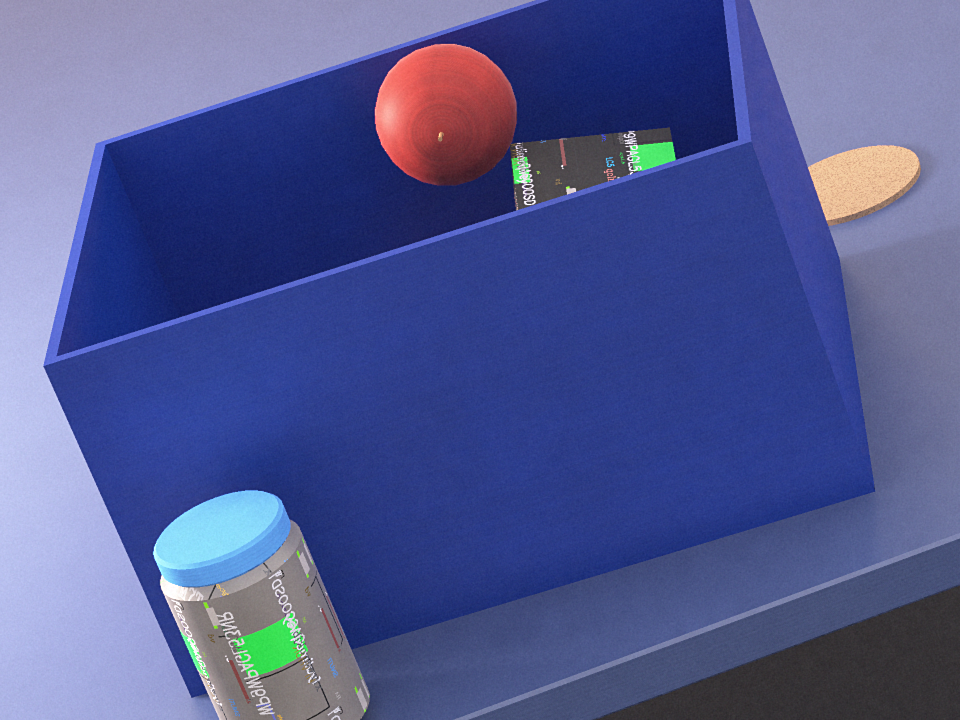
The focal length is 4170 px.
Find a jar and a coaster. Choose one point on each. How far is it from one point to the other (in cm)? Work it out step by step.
Jar: pixel (257, 613), depth: about 218.7 cm
Coaster: pixel (863, 180), depth: about 261.8 cm
Difference across the image: about 43.3 cm
Depth difference = 261.8 - 218.7 = 43.1 cm
Straight-line distance = sqrt(difference across the image^2 + depth difference^2) = sqrt(43.3^2 + 43.1^2) = 61.1 cm
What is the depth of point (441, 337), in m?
2.235
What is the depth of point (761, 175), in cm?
219.1
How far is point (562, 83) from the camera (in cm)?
248.6
